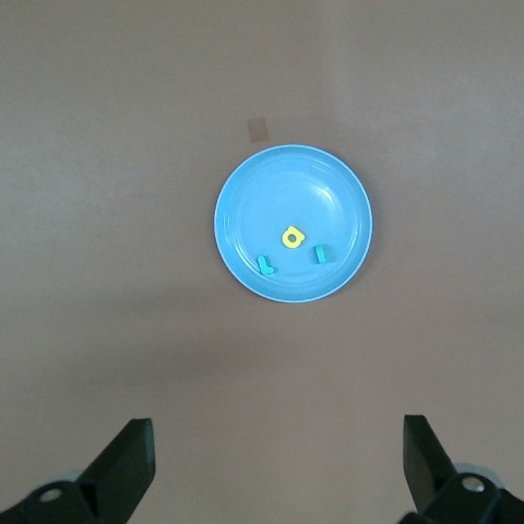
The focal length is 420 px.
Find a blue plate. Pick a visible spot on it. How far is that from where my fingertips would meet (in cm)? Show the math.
Where the fingertips would meet: at (281, 426), depth ≈ 16.4 cm
Blue plate: at (290, 186), depth ≈ 53.9 cm
Ahead = object depth - fingertip depth = 53.9 - 16.4 = 37.5 cm
Right of the fingertips ≈ -1.1 cm
Down from the fingertips ≈ -16.5 cm
Distance = sqrt(ahead^2 + right^2 + down^2) = sqrt(37.5^2 + (-1.1)^2 + (-16.5)^2) = 41.0 cm
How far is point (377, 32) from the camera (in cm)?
51.7
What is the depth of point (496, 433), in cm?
59.4
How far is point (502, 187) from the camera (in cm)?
54.5
